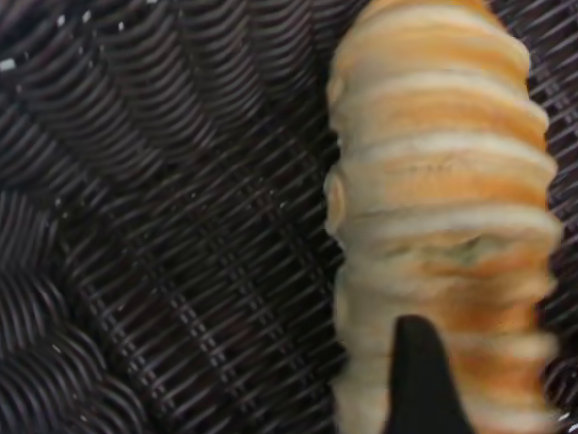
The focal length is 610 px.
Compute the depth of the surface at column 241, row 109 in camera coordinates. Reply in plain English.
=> Close to 279 millimetres.
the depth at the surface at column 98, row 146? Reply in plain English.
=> About 249 millimetres.
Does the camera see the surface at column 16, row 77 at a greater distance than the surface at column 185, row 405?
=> no
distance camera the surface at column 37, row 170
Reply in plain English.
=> The camera is 243 millimetres from the surface at column 37, row 170.
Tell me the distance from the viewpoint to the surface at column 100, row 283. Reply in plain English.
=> Approximately 269 millimetres.
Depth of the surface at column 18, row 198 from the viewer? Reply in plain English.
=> I'd estimate 245 millimetres.
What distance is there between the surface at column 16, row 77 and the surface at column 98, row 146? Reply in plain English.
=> Around 46 millimetres, point to point.
